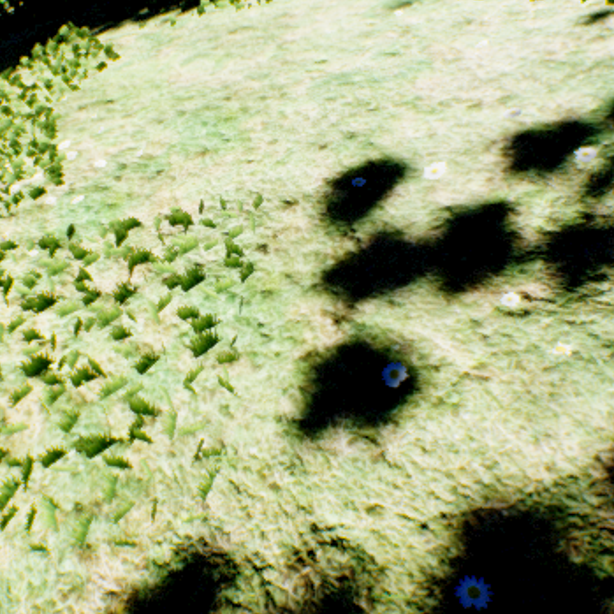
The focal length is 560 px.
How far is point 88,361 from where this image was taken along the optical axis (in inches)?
87.4

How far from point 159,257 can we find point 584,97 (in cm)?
204

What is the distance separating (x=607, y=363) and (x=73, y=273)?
7.26 feet

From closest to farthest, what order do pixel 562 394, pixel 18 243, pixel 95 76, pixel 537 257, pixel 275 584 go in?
pixel 275 584
pixel 562 394
pixel 537 257
pixel 18 243
pixel 95 76

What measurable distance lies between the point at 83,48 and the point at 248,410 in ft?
13.9

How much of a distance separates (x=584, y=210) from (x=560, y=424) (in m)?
0.88

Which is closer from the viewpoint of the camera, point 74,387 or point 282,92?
point 74,387

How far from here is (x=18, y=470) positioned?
200cm

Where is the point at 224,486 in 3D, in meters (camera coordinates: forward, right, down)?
(1.80, -0.27, 0.54)

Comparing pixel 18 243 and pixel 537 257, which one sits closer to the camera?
pixel 537 257

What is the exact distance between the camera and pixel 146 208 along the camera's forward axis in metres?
2.90

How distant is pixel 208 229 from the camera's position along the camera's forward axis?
2649 mm

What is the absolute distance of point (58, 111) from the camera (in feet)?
13.3

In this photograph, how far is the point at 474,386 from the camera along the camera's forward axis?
1803 millimetres

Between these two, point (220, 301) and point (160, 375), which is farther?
point (220, 301)

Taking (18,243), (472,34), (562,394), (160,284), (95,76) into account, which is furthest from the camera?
(95,76)

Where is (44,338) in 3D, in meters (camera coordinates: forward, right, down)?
(2.41, -1.17, 0.14)

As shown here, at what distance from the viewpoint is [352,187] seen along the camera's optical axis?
8.47ft

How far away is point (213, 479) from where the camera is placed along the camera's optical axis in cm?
182

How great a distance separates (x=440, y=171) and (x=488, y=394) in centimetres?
103

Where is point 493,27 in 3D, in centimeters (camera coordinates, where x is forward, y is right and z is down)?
(330, 108, -165)

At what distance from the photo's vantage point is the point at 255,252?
8.07 feet

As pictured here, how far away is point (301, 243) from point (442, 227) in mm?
569
